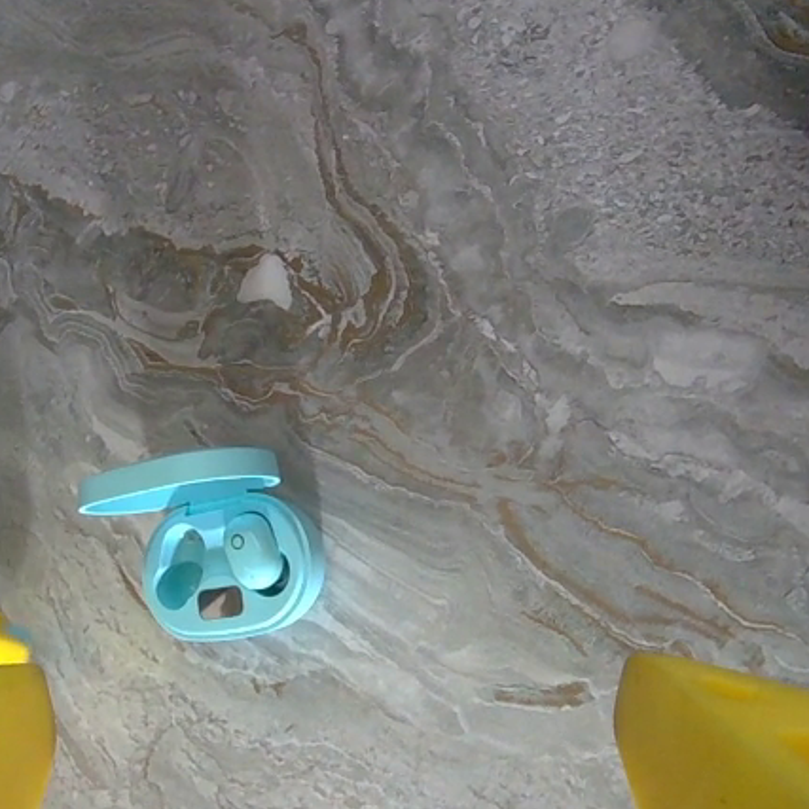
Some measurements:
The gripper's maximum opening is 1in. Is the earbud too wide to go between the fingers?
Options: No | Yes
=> No
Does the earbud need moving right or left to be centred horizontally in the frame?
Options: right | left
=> right
